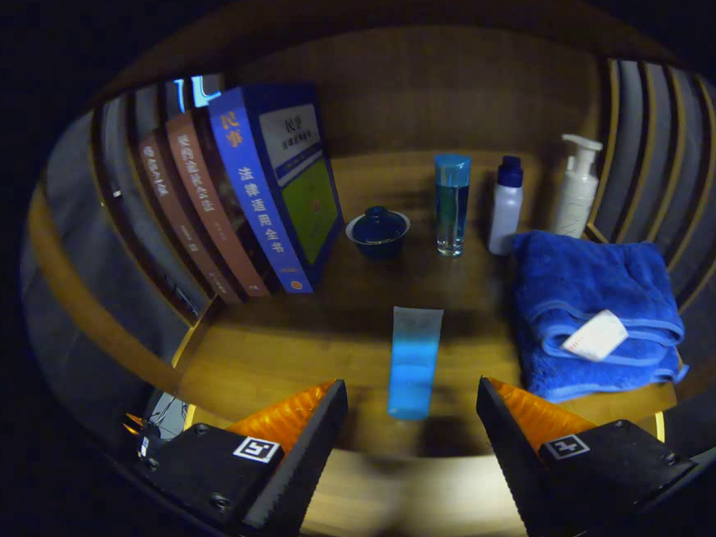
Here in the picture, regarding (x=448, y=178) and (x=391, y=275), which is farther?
(x=391, y=275)

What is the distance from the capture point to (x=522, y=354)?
0.19 metres

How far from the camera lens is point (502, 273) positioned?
11.18 inches

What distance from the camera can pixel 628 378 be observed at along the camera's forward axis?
10.3cm

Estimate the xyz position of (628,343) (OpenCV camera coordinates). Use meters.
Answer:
(0.199, 0.064, 0.115)

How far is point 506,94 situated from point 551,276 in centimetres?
26.3

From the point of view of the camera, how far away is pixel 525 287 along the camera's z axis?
195 mm

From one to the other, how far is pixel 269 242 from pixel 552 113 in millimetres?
381

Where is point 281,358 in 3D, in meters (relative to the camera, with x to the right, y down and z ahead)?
(-0.082, 0.102, 0.254)

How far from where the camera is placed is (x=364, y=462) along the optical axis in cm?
16.2

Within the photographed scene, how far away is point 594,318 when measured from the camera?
0.451ft

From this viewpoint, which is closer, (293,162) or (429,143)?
(293,162)

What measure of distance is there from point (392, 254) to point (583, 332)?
0.23 m

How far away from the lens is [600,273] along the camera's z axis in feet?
0.54

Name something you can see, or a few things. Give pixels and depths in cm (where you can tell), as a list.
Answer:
- blue tube (413, 361)
- folded blue towel (595, 312): 14.2 cm
- wooden countertop (267, 353): 26.1 cm
- clear blue bottle (451, 205)
- blue cap (510, 174): 23.6 cm
- white pump bottle (577, 187): 22.5 cm

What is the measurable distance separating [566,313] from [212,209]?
0.32 m

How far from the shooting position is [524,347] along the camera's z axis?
0.19m

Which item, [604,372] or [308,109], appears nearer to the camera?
[604,372]
